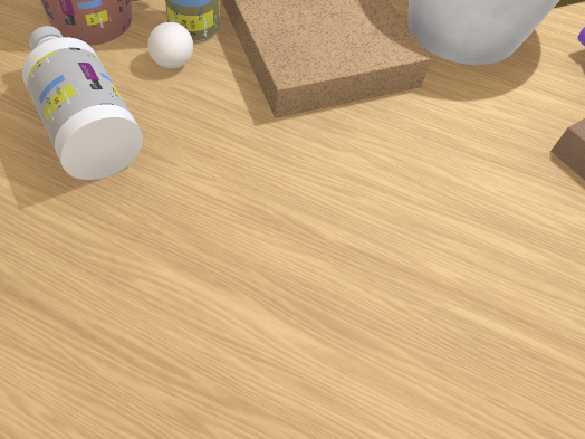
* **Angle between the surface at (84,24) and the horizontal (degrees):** 86
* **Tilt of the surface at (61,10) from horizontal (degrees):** 88
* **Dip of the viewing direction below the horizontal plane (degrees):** 57
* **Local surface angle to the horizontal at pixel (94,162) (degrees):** 90
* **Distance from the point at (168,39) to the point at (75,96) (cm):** 12
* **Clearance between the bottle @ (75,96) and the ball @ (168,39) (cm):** 5
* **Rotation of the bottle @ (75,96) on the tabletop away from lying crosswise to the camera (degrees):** 58
